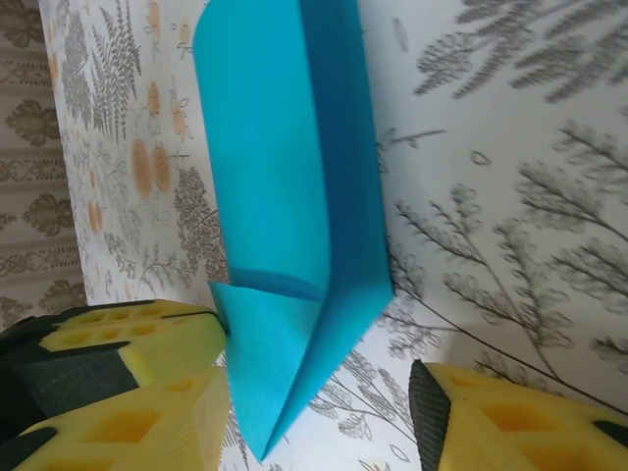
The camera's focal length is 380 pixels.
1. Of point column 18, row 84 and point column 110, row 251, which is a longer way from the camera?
point column 18, row 84
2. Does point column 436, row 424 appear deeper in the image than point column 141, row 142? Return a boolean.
false
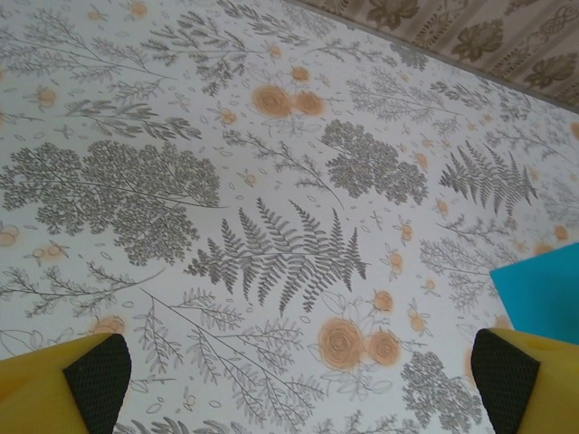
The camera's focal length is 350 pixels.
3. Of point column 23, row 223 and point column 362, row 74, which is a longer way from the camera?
point column 362, row 74
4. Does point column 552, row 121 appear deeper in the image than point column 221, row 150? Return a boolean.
true
